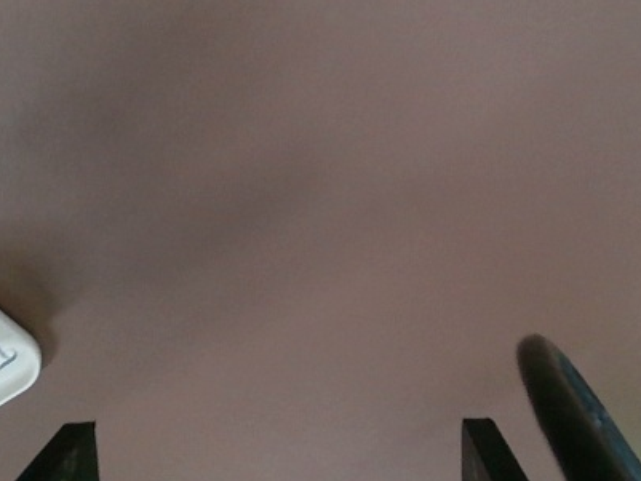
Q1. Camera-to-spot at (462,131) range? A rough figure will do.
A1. 382 millimeters

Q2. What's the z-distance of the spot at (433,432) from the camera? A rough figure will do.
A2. 521 millimeters

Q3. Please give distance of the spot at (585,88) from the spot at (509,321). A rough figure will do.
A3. 181 millimeters

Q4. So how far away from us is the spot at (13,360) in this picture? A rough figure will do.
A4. 432 millimeters

